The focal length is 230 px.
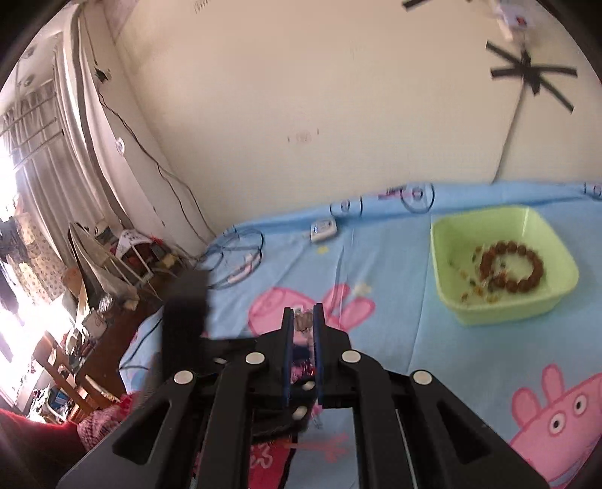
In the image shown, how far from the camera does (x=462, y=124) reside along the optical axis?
0.924 ft

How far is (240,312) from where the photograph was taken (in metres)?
0.398

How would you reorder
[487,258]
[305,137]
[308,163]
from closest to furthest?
[487,258] → [305,137] → [308,163]

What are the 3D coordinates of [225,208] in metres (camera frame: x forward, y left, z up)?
(0.733, 0.258, 0.163)

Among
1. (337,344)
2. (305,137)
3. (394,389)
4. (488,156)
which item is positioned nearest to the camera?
(394,389)

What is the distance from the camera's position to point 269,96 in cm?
41.7

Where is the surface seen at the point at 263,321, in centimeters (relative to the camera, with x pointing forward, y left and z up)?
(35.4, 6.2, -10.3)

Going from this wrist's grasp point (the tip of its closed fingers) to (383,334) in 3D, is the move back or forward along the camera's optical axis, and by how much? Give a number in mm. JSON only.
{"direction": "forward", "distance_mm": 112}

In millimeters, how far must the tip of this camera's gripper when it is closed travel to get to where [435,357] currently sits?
158

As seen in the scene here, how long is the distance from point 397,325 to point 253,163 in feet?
1.696

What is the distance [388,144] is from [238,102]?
36.8 centimetres

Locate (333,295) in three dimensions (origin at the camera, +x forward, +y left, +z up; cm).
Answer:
(33.5, -4.5, -5.7)

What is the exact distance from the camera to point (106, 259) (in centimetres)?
60.3

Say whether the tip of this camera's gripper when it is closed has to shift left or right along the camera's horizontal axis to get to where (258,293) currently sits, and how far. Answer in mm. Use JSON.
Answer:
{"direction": "left", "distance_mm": 84}

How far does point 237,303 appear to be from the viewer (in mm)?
426

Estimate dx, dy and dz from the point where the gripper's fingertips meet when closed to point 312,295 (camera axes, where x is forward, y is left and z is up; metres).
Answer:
(0.226, -0.015, -0.023)

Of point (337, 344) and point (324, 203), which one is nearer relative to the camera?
point (337, 344)

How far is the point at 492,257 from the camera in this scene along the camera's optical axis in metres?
0.224

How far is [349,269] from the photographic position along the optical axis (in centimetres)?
36.5

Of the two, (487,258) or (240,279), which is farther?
(240,279)

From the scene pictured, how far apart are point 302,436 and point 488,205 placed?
44.7 cm

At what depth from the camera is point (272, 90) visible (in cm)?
40.5

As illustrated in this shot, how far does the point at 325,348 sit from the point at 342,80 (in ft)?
1.474

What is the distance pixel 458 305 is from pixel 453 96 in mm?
350

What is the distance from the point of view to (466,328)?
191 mm

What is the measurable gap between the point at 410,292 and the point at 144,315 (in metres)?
0.803

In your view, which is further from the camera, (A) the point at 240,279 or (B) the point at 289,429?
(A) the point at 240,279
